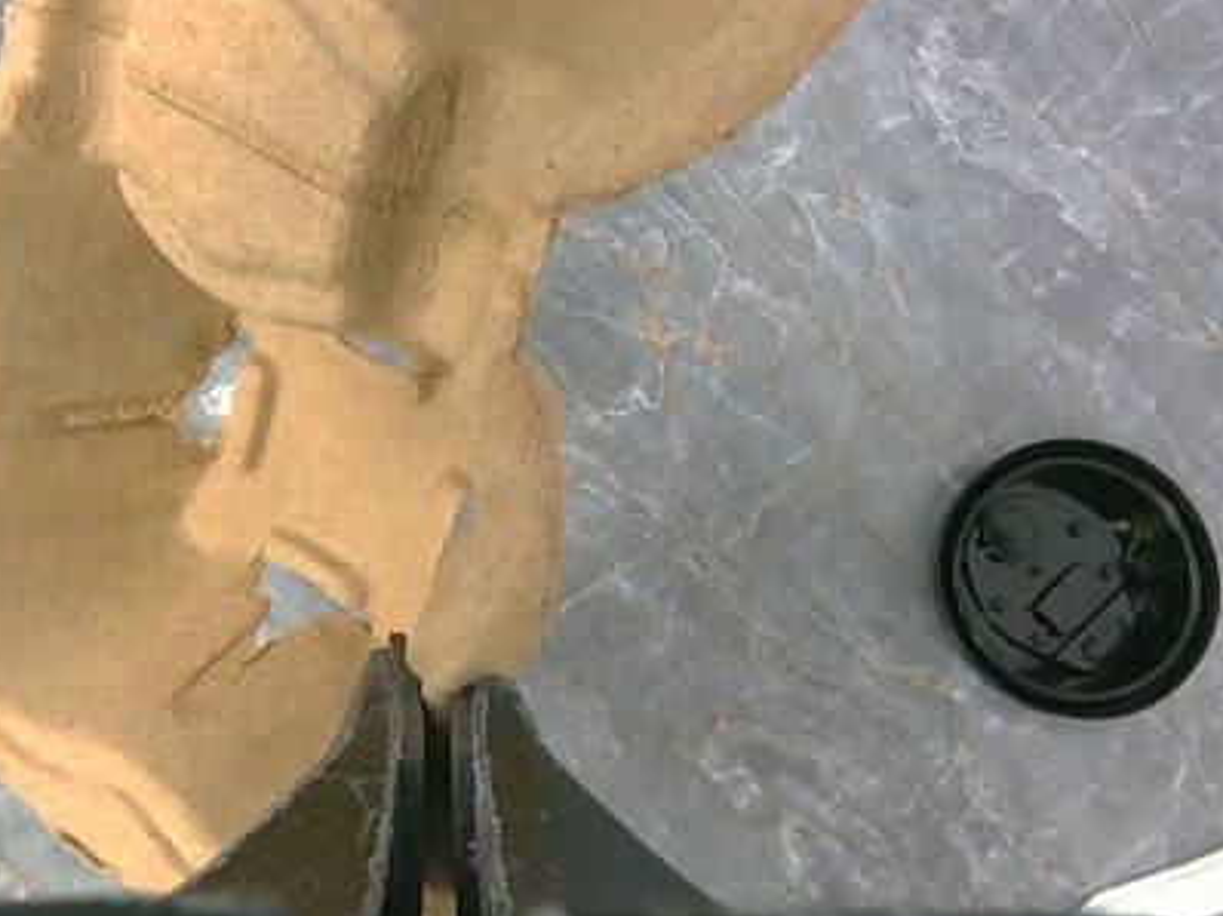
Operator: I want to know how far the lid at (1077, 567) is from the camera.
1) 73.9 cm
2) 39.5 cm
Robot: 2) 39.5 cm
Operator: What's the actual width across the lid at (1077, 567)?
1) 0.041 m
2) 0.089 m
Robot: 2) 0.089 m
